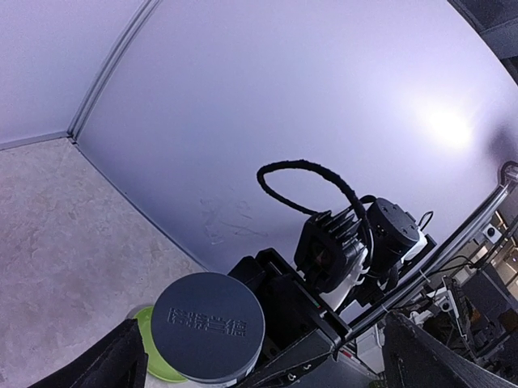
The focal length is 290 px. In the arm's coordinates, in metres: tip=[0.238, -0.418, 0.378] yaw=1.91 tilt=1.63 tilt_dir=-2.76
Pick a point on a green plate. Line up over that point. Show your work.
Green plate: pixel (159, 368)
Going straight down, the gripper lands at: (226, 363)
Gap right in the image ≈ 0.075 m (measured in the arm's xy plane; from this camera angle, the point appears left of the landing spot)
Gap up in the image ≈ 0.188 m
Image right, in the arm's axes = (cos(yaw), sin(yaw)) = (cos(1.91), sin(1.91)) = (-0.333, 0.943)
Image up, in the arm's axes = (-sin(yaw), cos(yaw)) = (-0.943, -0.333)
Move = gap right * image right + gap up * image up = 0.075 * (-0.333, 0.943) + 0.188 * (-0.943, -0.333) = (-0.202, 0.008) m
Target = tip + move = (0.238, -0.418) + (-0.202, 0.008) = (0.036, -0.410) m
Length of the move = sqrt((-0.202)^2 + 0.008^2) = 0.202 m
Lined up already (within 0.02 m)? 0.202 >= 0.02, so no
